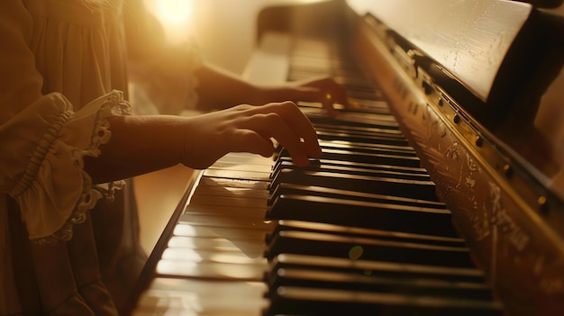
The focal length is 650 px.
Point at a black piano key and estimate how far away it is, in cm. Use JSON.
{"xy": [375, 283], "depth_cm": 27.1}
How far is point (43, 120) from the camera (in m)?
0.317
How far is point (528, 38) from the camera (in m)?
0.305
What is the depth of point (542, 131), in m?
0.301
